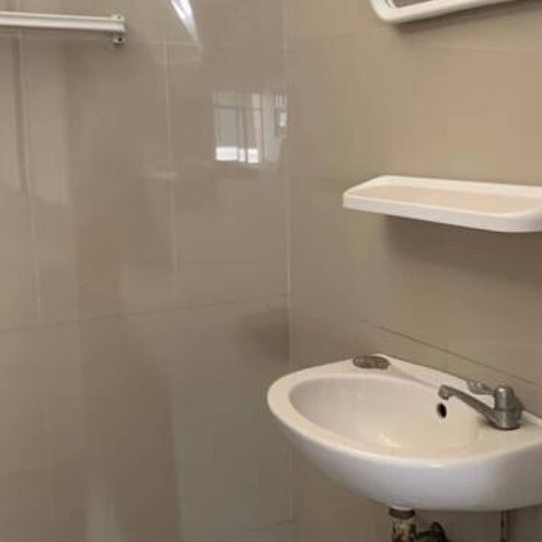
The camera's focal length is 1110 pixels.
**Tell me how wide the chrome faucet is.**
0.05 meters, roughly.

